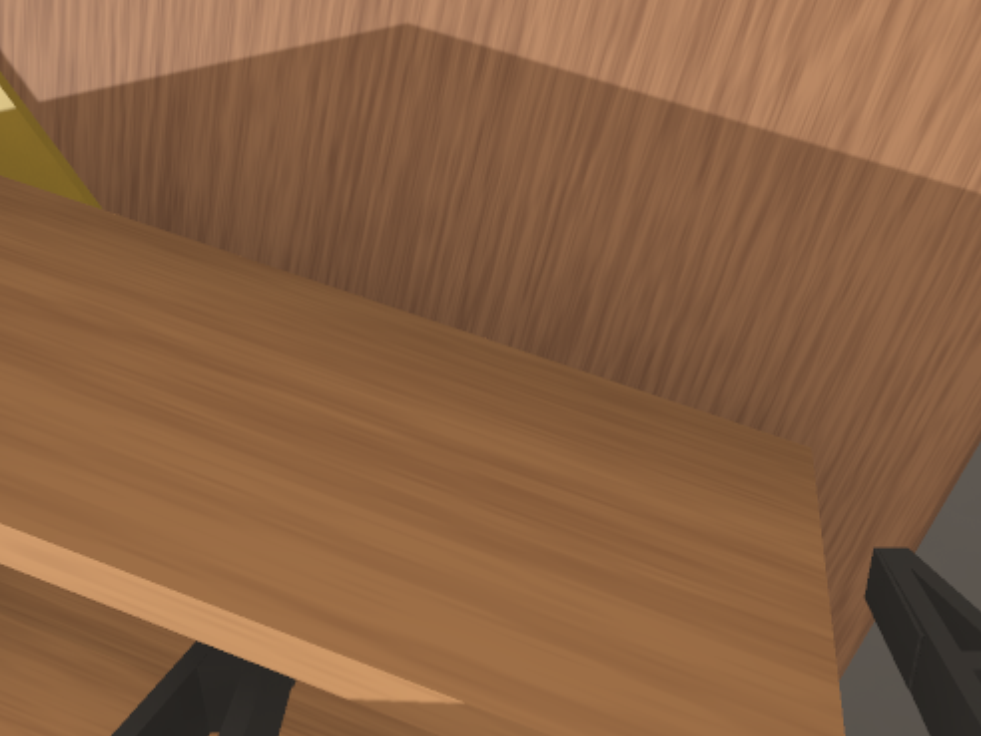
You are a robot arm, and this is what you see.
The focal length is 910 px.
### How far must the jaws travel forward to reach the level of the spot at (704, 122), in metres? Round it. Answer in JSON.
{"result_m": 0.04}

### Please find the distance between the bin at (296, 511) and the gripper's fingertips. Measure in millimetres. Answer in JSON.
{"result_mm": 49}

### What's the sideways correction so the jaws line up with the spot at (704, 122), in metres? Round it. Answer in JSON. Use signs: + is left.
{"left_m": -0.02}

